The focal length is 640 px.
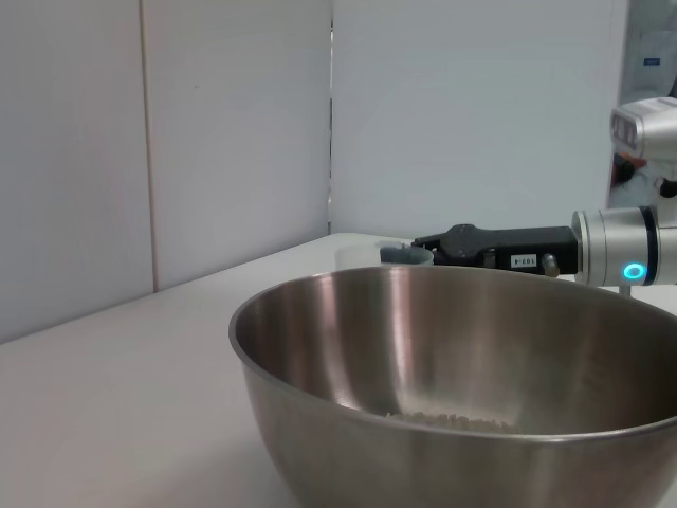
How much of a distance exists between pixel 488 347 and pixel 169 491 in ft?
0.648

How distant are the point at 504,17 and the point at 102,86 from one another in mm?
518

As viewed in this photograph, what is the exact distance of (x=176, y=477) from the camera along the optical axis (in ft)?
1.112

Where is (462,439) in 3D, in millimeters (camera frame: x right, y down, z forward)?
(43, 60, 211)

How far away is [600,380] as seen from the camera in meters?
0.342

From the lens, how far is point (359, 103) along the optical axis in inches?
37.10

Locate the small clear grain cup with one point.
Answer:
[360, 255]

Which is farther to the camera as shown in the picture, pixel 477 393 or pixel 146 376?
pixel 146 376

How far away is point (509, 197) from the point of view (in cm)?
87.1

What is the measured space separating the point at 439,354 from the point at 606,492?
0.182 metres

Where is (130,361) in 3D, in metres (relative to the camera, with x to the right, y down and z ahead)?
(-0.152, 0.079, 0.491)

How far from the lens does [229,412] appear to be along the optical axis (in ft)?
1.348

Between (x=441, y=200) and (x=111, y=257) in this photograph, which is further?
(x=441, y=200)

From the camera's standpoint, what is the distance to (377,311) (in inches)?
15.84

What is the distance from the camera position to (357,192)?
3.185 feet

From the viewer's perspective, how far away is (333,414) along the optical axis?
0.742 ft

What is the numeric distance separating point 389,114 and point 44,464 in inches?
27.42

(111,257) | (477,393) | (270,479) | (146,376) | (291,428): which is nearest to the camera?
(291,428)
